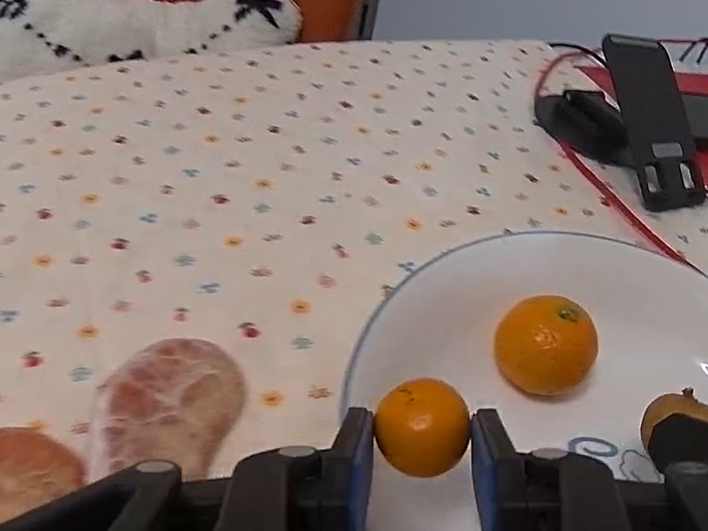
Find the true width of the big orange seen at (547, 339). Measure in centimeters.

3.9cm

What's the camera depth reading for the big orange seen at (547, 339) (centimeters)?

23.2cm

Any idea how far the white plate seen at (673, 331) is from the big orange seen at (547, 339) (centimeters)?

7.7cm

